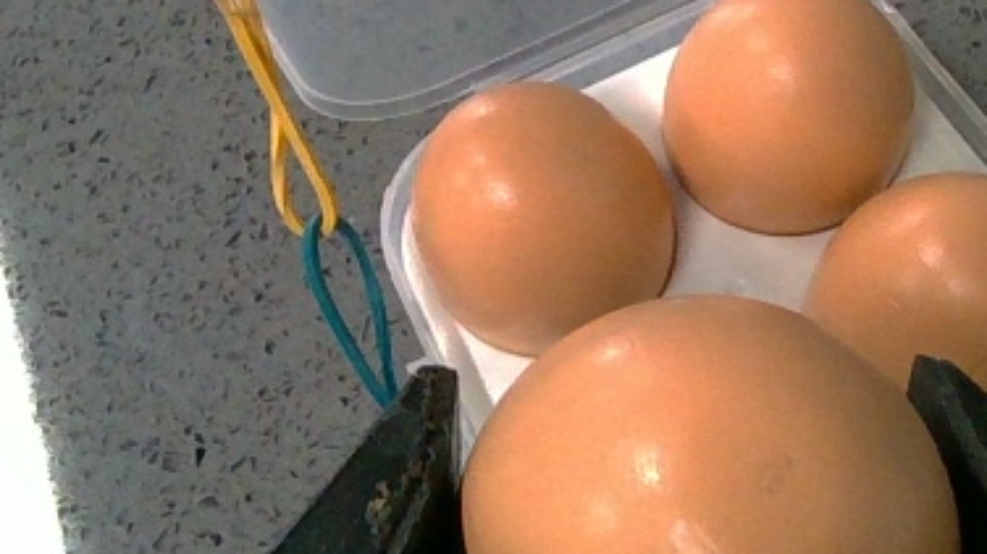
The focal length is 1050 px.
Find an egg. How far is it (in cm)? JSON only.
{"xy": [710, 521], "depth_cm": 7.2}
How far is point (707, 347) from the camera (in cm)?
8.2
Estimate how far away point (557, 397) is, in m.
0.082
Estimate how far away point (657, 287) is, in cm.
16.5
